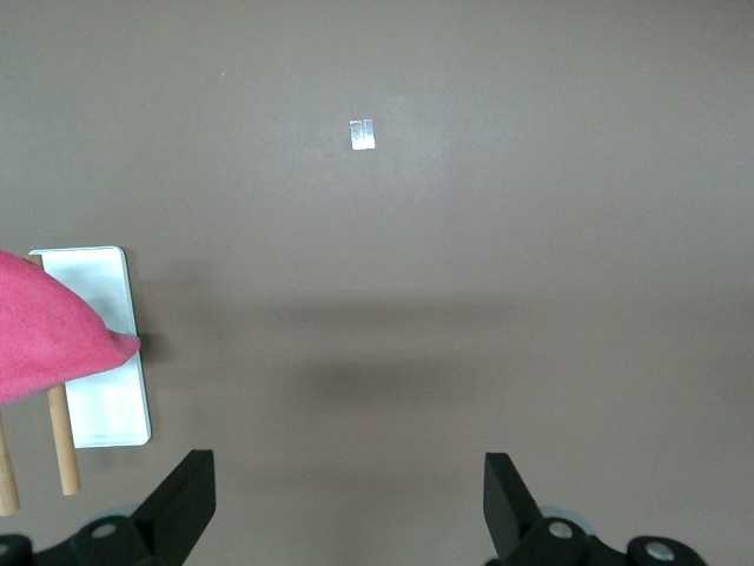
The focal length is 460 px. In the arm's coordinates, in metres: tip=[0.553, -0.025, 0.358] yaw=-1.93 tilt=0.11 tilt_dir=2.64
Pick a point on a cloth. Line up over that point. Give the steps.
Cloth: at (55, 341)
Spot straight below the gripper: (376, 280)
Error right in the picture ≈ -0.286 m
Error up in the picture ≈ -0.028 m
Picture right, in the arm's axes = (cos(yaw), sin(yaw)) = (cos(-1.93), sin(-1.93)) = (-0.352, -0.936)
Picture up, in the arm's axes = (-sin(yaw), cos(yaw)) = (0.936, -0.352)
Move = error right * picture right + error up * picture up = -0.286 * (-0.352, -0.936) + (-0.028) * (0.936, -0.352) = (0.074, 0.278) m
Goal = tip + move = (0.553, -0.025) + (0.074, 0.278) = (0.627, 0.253) m
Length of the move = sqrt(0.074^2 + 0.278^2) = 0.288 m
Lined up before moving (within 0.02 m)? 0.288 >= 0.02, so no
